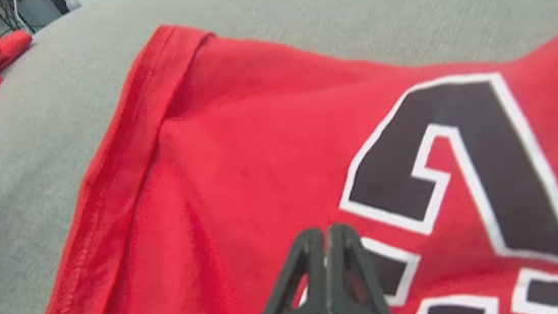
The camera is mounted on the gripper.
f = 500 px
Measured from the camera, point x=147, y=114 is 19.9 centimeters away.
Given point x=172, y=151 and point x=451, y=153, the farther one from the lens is point x=172, y=151.
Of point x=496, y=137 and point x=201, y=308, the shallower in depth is point x=496, y=137.
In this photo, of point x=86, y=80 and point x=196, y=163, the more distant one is point x=86, y=80.
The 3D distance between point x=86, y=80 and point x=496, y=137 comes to 34.7 centimeters.
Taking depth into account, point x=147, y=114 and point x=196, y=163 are 3.5 centimeters apart.
